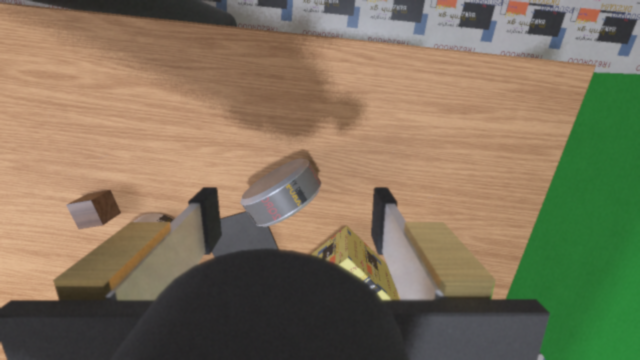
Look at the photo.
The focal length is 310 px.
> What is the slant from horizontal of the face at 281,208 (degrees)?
9°
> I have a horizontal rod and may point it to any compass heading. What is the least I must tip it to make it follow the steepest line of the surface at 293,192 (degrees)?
34°
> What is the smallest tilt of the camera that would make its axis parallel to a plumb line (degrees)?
21°
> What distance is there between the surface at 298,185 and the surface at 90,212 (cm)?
26.7cm
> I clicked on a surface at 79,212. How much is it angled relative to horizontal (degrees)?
0°
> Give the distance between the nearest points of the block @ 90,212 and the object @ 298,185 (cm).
18.5cm
